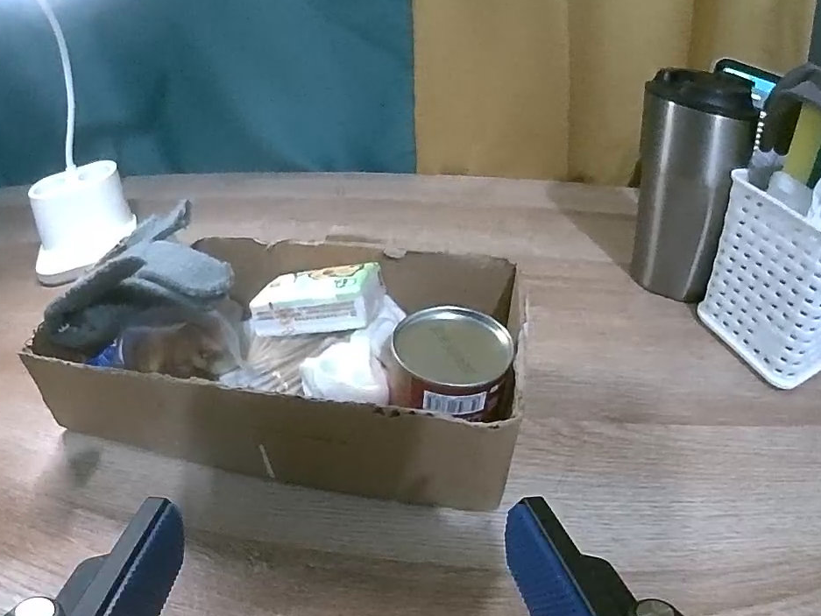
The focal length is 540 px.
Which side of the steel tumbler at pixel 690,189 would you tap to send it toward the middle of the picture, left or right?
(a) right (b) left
(a)
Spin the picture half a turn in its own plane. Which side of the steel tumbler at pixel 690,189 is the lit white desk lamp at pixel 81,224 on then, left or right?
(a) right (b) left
(a)
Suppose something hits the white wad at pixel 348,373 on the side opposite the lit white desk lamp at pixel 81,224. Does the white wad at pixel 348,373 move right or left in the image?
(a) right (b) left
(b)
